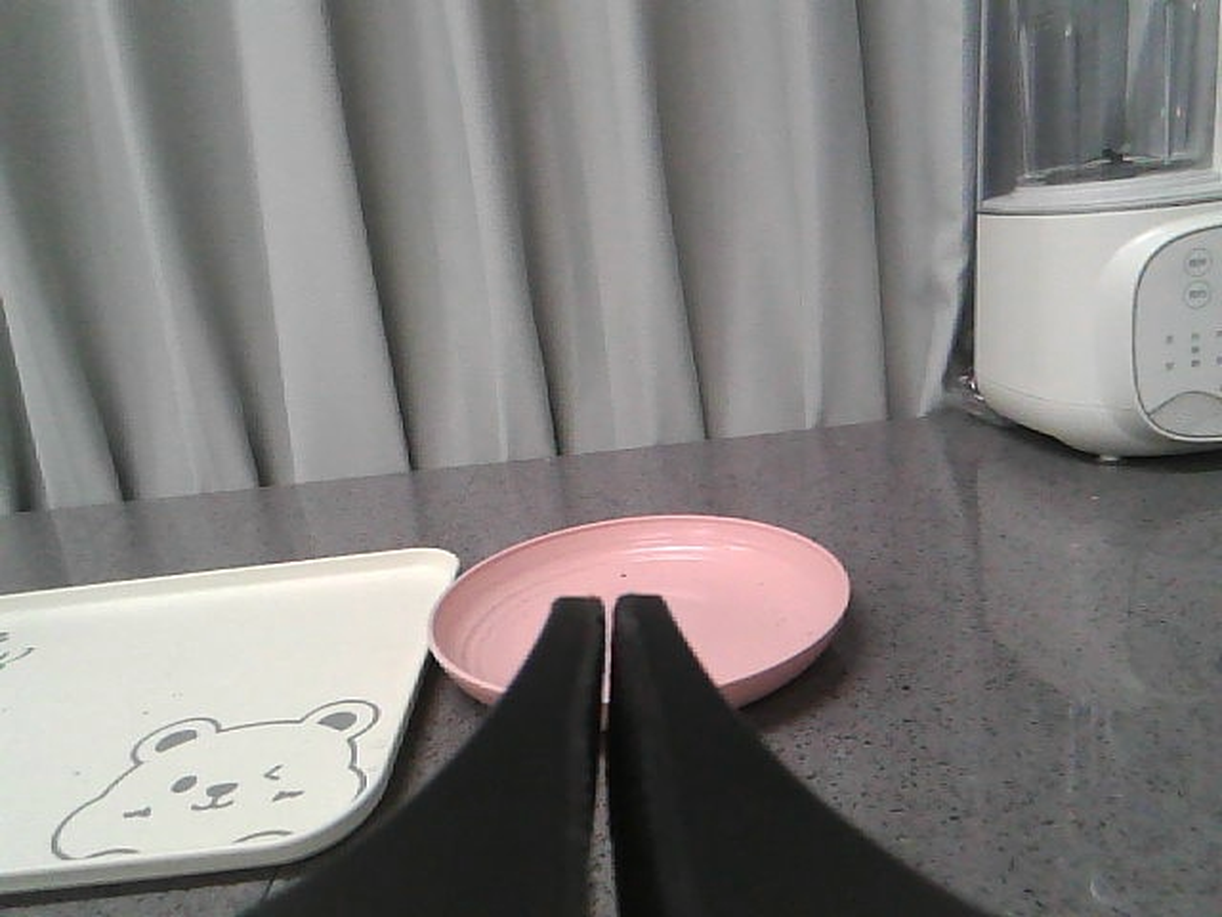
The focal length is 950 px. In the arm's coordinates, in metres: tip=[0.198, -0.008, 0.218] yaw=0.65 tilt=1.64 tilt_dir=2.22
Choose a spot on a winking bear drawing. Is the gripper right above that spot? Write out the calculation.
Winking bear drawing: pixel (205, 784)
Going straight down, the gripper lands: below the image
Offset right in the image ~ -0.180 m
Offset up in the image ~ 0.216 m
Image right, in the arm's axes = (cos(yaw), sin(yaw)) = (cos(0.65), sin(0.65)) = (0.796, 0.605)
Image up, in the arm's axes = (-sin(yaw), cos(yaw)) = (-0.605, 0.796)
Move = offset right * image right + offset up * image up = -0.180 * (0.796, 0.605) + 0.216 * (-0.605, 0.796) = (-0.274, 0.063) m
Goal = tip + move = (0.198, -0.008) + (-0.274, 0.063) = (-0.076, 0.055) m
Distance to move = sqrt((-0.274)**2 + 0.063**2) = 0.281 m
Lined up (within 0.02 m)? 0.281 >= 0.02, so no
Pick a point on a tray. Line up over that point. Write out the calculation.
Tray: pixel (201, 721)
Going straight down, the gripper lands: below the image
Offset right in the image ~ -0.203 m
Offset up in the image ~ 0.266 m
Image right, in the arm's axes = (cos(yaw), sin(yaw)) = (cos(0.65), sin(0.65)) = (0.796, 0.605)
Image up, in the arm's axes = (-sin(yaw), cos(yaw)) = (-0.605, 0.796)
Move = offset right * image right + offset up * image up = -0.203 * (0.796, 0.605) + 0.266 * (-0.605, 0.796) = (-0.323, 0.089) m
Goal = tip + move = (0.198, -0.008) + (-0.323, 0.089) = (-0.125, 0.081) m
Distance to move = sqrt((-0.323)**2 + 0.089**2) = 0.335 m
Lined up before moving (within 0.02 m)? 0.335 >= 0.02, so no
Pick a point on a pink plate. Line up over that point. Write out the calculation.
Pink plate: pixel (757, 597)
Going straight down, the gripper lands: below the image
Offset right in the image ~ 0.057 m
Offset up in the image ~ 0.328 m
Image right, in the arm's axes = (cos(yaw), sin(yaw)) = (cos(0.65), sin(0.65)) = (0.796, 0.605)
Image up, in the arm's axes = (-sin(yaw), cos(yaw)) = (-0.605, 0.796)
Move = offset right * image right + offset up * image up = 0.057 * (0.796, 0.605) + 0.328 * (-0.605, 0.796) = (-0.153, 0.296) m
Goal = tip + move = (0.198, -0.008) + (-0.153, 0.296) = (0.045, 0.288) m
Distance to move = sqrt((-0.153)**2 + 0.296**2) = 0.333 m
Lined up before moving (within 0.02 m)? 0.333 >= 0.02, so no
